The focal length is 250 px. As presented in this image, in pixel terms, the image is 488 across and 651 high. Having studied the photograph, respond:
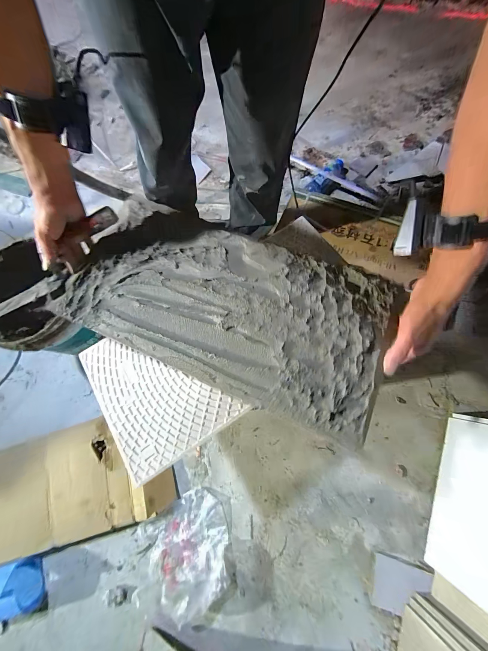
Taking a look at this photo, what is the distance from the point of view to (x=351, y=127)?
4.144 ft

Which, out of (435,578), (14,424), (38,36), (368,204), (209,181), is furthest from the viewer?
(209,181)

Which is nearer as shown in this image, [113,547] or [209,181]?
[113,547]

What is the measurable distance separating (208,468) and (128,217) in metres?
0.76

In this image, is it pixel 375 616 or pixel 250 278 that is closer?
pixel 250 278

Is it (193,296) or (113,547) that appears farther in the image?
(113,547)

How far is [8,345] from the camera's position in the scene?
65.1 cm

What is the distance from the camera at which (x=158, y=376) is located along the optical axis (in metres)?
0.53

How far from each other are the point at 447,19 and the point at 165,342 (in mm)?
2279

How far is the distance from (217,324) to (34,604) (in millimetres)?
987

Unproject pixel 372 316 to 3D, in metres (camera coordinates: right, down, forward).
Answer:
(0.222, -0.015, 0.435)

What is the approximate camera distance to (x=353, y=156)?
1.15 m

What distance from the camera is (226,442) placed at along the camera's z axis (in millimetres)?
835

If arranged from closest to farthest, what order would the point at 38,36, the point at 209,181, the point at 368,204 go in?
the point at 38,36
the point at 368,204
the point at 209,181

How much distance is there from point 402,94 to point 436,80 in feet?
0.61

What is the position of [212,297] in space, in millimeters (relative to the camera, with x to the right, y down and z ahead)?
(-58, -52, 465)

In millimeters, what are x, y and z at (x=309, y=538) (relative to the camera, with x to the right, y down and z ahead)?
(191, 619, 734)

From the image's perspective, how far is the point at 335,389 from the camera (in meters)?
0.40

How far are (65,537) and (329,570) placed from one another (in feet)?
2.46

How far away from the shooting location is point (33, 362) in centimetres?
98.5

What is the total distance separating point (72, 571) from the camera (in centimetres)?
75.0

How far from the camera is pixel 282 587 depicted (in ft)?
2.30

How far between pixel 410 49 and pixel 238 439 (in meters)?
2.18
